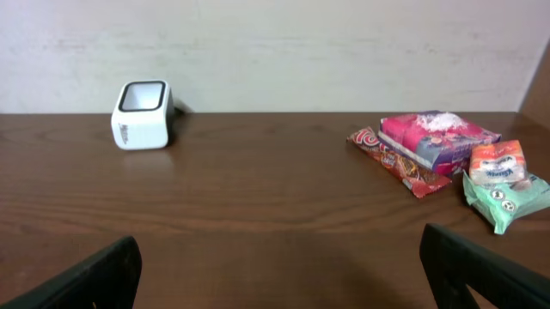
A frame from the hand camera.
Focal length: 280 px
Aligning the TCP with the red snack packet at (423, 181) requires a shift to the right.
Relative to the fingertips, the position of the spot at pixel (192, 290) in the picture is lower.
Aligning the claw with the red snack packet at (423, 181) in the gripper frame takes 201 mm to the right and 118 mm down.
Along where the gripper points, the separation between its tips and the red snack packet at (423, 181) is 253 mm.
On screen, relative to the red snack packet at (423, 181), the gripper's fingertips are lower.
